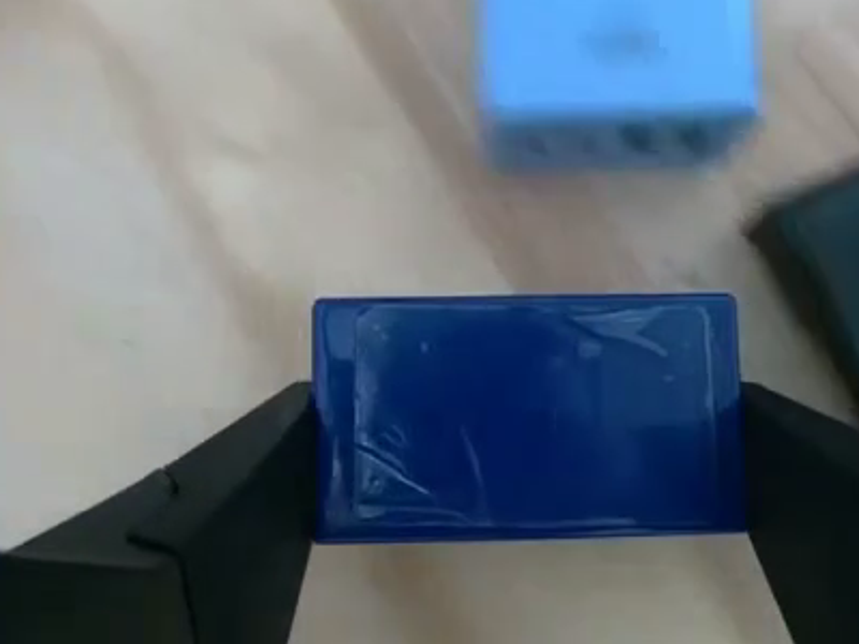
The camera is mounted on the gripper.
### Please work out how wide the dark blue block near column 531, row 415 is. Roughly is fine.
The width of the dark blue block near column 531, row 415 is 33 millimetres.

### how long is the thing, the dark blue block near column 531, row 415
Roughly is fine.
At its longest, the dark blue block near column 531, row 415 measures roughly 59 millimetres.

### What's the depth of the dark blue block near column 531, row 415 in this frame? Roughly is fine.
The camera depth at the dark blue block near column 531, row 415 is 97 millimetres.

